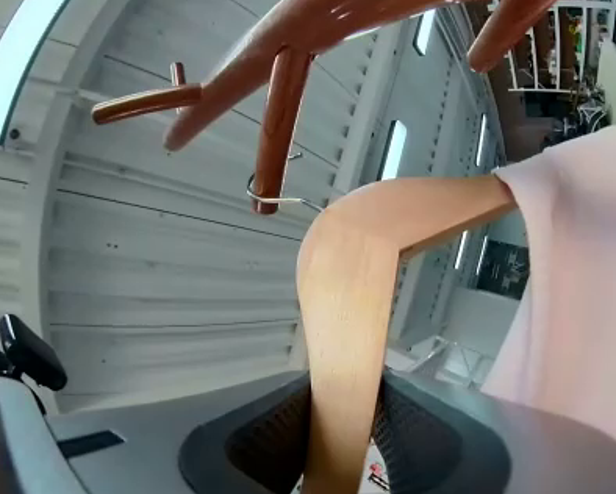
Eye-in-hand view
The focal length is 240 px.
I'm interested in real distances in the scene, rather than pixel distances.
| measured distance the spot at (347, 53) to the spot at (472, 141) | 12.8 feet |
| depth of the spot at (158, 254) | 4.5 feet |
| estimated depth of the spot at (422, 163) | 10.0 feet |
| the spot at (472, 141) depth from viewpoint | 13.4 feet |
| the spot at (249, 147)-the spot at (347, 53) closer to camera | The spot at (249, 147) |
